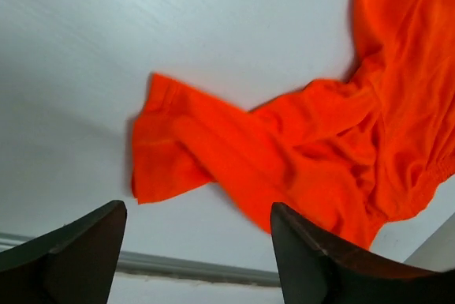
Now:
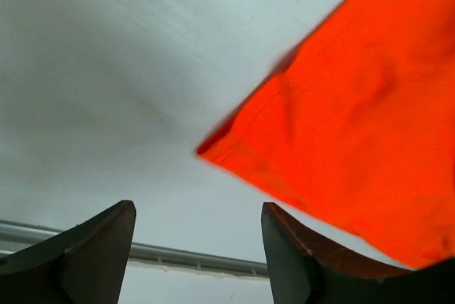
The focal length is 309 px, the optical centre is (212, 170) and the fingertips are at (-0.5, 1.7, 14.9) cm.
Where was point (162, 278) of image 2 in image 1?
[143, 289]
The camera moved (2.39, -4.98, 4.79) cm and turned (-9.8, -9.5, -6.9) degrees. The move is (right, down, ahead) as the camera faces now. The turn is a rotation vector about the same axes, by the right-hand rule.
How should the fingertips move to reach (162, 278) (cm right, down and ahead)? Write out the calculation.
Match in image 1: (143, 289)
Lens distortion: small
Without the rotation = (143, 289) rotated by (9.8, 9.5, 6.9) degrees = (188, 224)
Parallax in y = 224 - 278 = -54 px
Pixels from centre = 224 - 170 = 54 px
Depth = (focal length * move down - pixels from centre * move ahead) / parallax = (309 * (-4.98) - 54 * 4.79) / (-54) = (-1538.82 - 258.66) / (-54) = -1797.48 / (-54) = 33.3 cm
Right of the camera = (x - centre x) * depth / focal length = (162 - 212) * 33.3 / 309 = -5.4 cm
Down from the camera = (y - centre y) * depth / focal length = (278 - 170) * 33.3 / 309 = 11.6 cm
Offset = (right, down, depth) - fingertips = (-5.4, 11.6, 33.3) - (-0.5, 1.7, 14.9) = (-4.9, 9.9, 18.4) cm
Between the fingers? no
